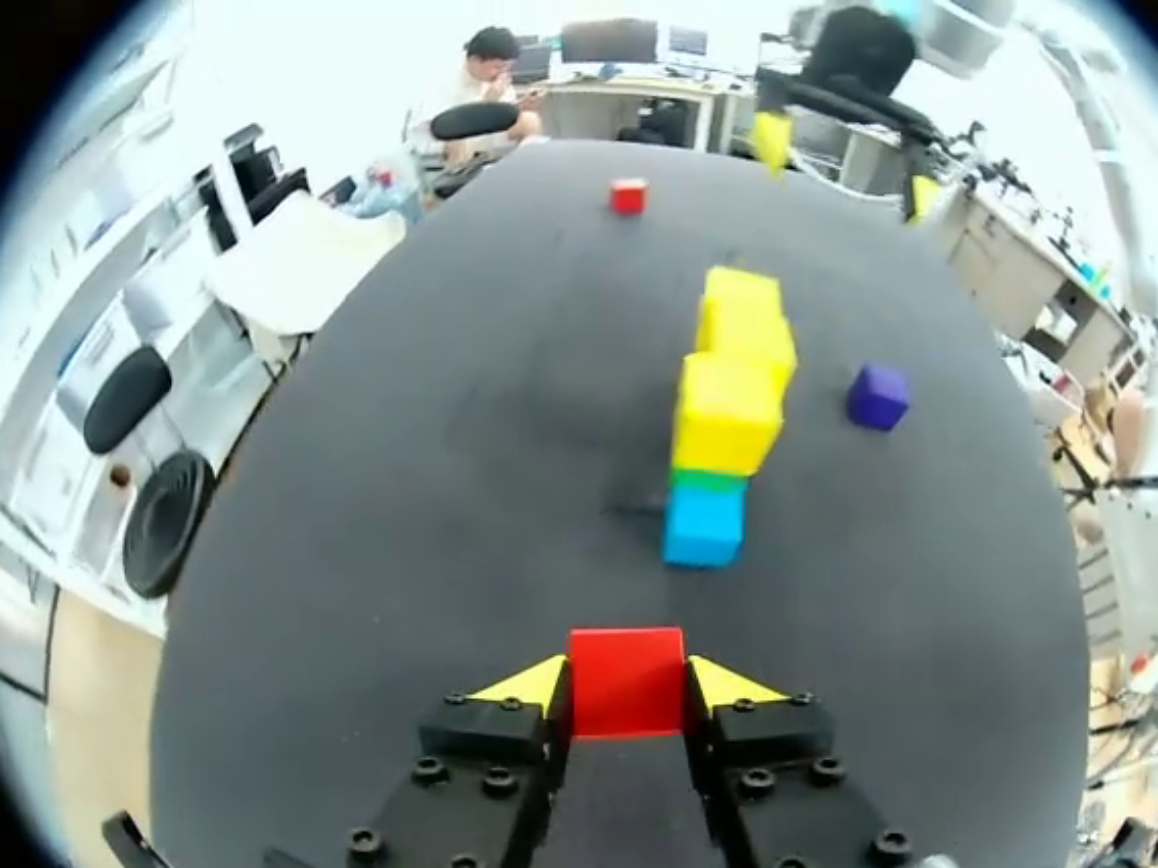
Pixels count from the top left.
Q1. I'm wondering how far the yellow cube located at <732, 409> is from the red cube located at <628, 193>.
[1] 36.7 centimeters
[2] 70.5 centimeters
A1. 1

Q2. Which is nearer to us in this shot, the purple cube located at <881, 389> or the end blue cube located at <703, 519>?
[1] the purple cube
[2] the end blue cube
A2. 2

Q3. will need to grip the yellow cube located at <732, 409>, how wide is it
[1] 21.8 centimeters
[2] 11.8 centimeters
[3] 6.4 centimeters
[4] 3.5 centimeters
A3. 4

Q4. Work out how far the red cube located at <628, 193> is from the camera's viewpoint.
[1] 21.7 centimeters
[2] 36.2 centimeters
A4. 2

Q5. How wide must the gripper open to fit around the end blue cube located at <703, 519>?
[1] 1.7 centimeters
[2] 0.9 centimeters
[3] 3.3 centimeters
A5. 3

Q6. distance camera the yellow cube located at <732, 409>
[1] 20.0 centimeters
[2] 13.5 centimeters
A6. 2

